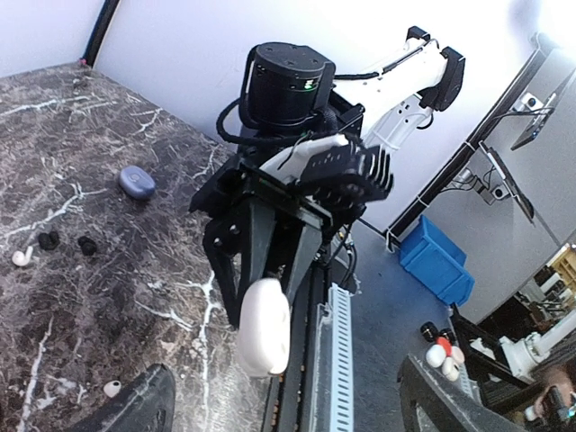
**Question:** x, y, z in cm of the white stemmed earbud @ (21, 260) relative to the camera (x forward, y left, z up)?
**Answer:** (24.0, 27.0, -4.5)

